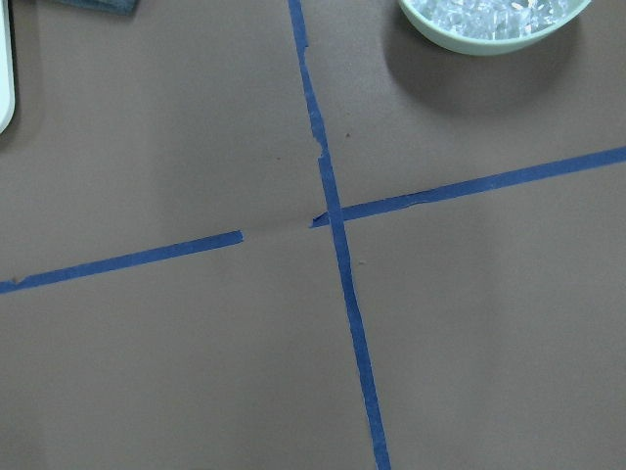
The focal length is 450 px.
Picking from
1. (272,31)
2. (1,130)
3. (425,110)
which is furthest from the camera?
(1,130)

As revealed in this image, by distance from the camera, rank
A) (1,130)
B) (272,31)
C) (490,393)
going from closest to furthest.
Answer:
(490,393) < (272,31) < (1,130)

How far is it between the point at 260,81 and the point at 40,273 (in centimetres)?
23.4

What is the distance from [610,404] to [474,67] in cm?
24.9

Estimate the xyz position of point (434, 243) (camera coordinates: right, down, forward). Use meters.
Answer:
(0.086, 0.007, 0.322)

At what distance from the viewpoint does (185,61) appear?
360mm

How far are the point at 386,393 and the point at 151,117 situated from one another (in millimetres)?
276

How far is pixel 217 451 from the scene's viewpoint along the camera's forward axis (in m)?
0.333

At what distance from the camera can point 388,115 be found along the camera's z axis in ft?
1.093

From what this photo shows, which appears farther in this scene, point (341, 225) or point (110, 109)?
point (110, 109)

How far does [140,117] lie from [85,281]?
0.138 m

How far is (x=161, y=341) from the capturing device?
0.346 m

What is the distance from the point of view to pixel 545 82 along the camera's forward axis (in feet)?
1.046

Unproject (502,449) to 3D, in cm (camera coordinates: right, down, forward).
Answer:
(12.7, 14.6, 30.5)

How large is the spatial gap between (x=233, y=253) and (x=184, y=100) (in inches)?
5.03

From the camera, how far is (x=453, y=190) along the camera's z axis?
0.323 m

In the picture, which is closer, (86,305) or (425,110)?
(425,110)

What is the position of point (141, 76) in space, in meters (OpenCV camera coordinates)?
(-0.139, -0.126, 0.364)

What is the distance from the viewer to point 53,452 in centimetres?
35.2

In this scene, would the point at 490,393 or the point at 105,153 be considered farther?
the point at 105,153

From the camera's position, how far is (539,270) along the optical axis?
0.310m

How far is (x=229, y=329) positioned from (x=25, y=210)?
0.198m

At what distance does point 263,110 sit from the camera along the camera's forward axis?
1.140ft
